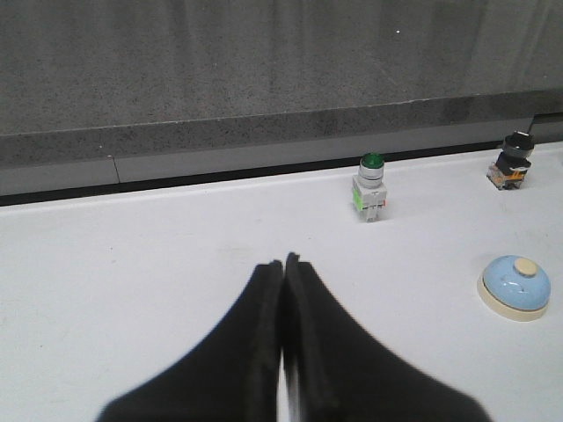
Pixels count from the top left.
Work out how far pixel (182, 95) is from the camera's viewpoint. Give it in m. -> around 0.547m
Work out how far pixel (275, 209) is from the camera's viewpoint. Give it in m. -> around 0.523m
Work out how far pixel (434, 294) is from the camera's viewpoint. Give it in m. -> around 0.428m
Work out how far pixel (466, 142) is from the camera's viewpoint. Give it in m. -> around 0.630m
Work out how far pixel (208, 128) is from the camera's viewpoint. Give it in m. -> around 0.506m
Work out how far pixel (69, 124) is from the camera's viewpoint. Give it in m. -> around 0.481m
